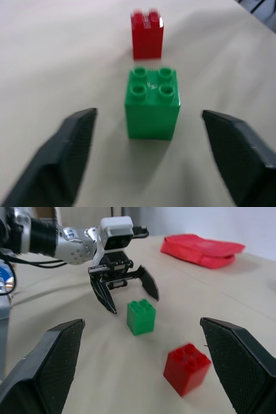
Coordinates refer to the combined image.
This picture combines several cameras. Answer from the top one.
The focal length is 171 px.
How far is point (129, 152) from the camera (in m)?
0.112
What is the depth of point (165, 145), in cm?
11.4
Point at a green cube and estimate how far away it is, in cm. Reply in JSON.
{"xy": [152, 105], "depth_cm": 9.5}
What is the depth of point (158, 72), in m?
0.106
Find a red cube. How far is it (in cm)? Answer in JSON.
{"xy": [148, 35], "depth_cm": 17.0}
